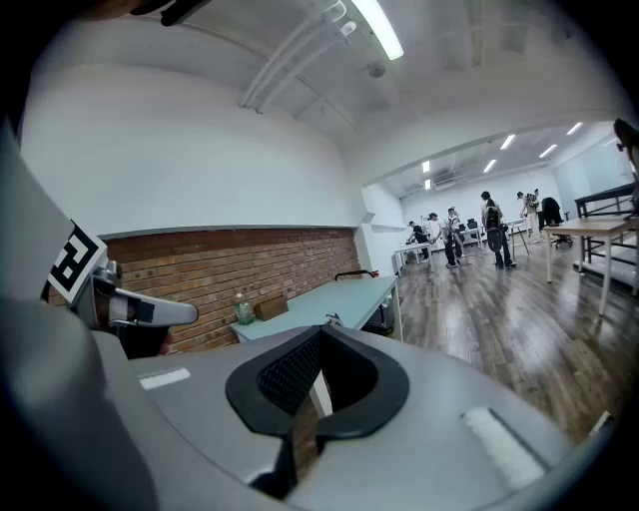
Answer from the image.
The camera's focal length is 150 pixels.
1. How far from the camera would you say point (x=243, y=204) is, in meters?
1.01 m.
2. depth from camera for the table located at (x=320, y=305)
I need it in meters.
It's about 0.96 m away.
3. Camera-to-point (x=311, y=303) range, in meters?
I'd say 1.07 m.
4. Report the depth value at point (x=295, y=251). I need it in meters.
It's about 1.48 m away.
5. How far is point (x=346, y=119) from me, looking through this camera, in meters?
About 1.99 m from the camera.
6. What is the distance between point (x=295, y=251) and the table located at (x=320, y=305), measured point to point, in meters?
Somewhere around 0.68 m.
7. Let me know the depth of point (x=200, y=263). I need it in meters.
That's 0.82 m.
